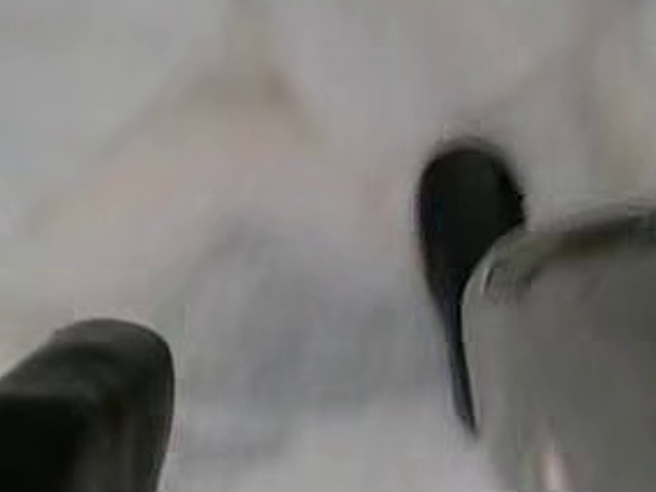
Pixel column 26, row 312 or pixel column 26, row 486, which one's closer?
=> Pixel column 26, row 486
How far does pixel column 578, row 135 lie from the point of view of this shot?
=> 60.5 centimetres
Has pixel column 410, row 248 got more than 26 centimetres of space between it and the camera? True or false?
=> True
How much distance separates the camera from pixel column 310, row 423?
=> 61.4 centimetres
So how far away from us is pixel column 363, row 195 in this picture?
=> 61.1 centimetres
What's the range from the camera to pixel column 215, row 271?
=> 61.5 centimetres
